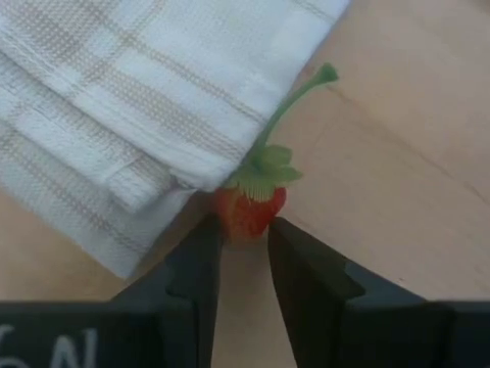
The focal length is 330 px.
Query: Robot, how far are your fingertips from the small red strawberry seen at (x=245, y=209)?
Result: 0.011 meters.
